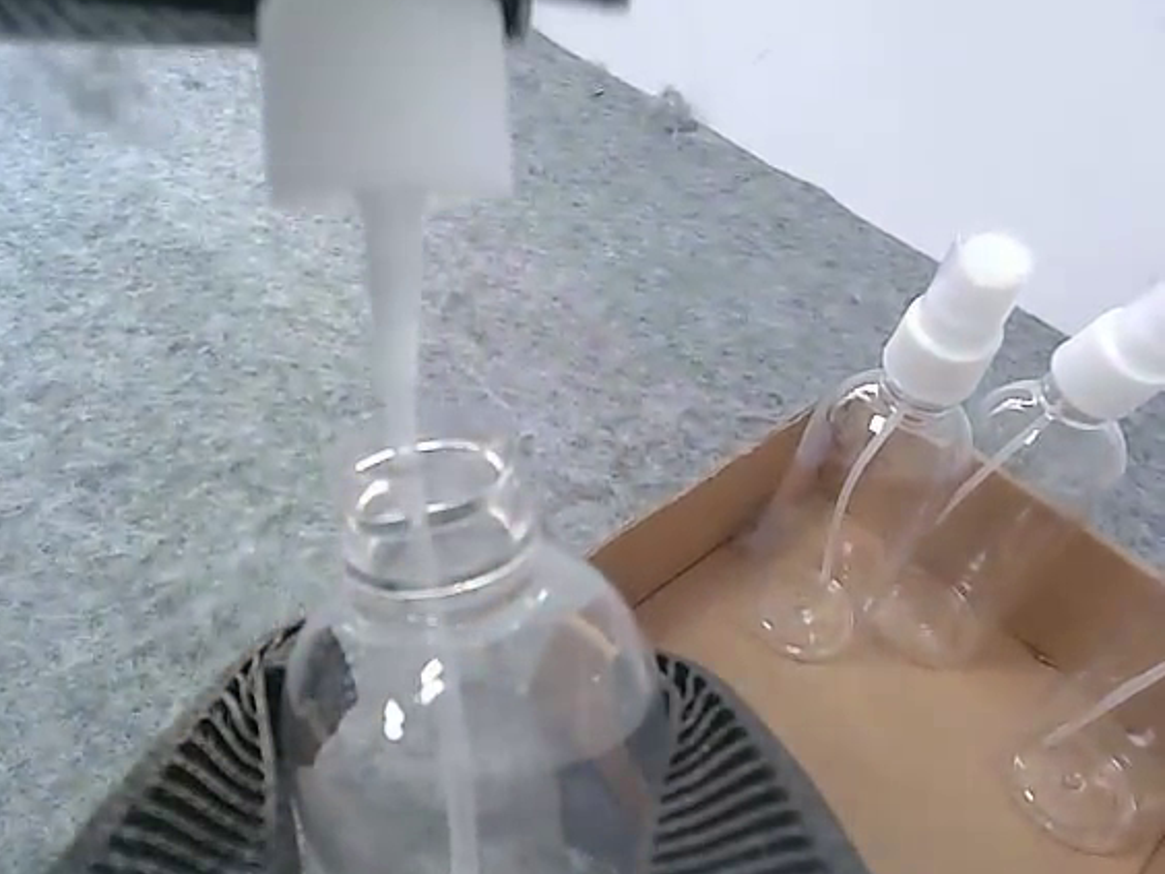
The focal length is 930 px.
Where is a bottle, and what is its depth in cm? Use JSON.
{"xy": [887, 441], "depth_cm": 25.2}
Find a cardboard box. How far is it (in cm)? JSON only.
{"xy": [905, 746], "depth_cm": 29.1}
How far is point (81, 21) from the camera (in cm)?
9.1
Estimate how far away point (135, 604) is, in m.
0.298
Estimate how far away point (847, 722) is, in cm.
29.5
